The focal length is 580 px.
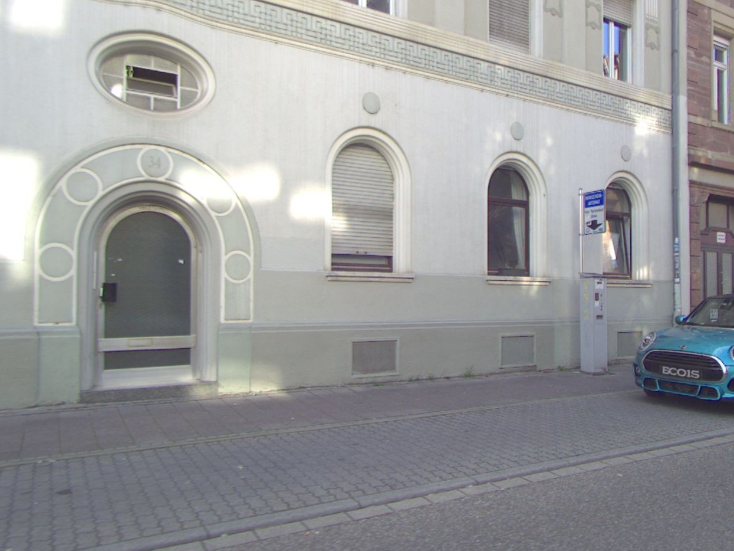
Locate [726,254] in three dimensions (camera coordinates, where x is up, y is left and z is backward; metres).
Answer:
(0.48, -8.54, -13.49)

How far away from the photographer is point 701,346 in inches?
269

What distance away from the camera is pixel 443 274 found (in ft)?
30.8

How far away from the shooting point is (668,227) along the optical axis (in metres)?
12.3

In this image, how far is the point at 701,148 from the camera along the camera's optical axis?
12607mm

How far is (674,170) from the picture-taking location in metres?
12.3

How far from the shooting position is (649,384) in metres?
7.30

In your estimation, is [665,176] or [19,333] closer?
[19,333]

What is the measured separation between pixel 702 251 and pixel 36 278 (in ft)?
42.8

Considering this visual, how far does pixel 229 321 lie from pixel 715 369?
602cm

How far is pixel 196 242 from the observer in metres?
7.84

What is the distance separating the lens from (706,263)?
13.1 m

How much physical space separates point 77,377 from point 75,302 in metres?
0.83

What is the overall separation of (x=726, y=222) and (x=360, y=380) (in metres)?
10.8

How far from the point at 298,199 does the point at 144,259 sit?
2.18 m

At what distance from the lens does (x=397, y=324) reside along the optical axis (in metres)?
8.93

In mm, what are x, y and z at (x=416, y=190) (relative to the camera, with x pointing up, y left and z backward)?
(1295, -787, -9163)

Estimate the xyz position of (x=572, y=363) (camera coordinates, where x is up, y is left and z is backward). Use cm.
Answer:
(-157, -383, -1065)

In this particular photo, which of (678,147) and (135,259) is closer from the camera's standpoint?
(135,259)

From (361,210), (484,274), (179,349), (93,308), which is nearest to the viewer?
(93,308)

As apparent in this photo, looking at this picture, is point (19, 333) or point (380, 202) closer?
point (19, 333)

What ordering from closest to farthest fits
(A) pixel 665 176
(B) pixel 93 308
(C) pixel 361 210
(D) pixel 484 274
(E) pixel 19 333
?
(E) pixel 19 333 < (B) pixel 93 308 < (C) pixel 361 210 < (D) pixel 484 274 < (A) pixel 665 176

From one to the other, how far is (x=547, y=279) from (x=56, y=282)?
781 centimetres
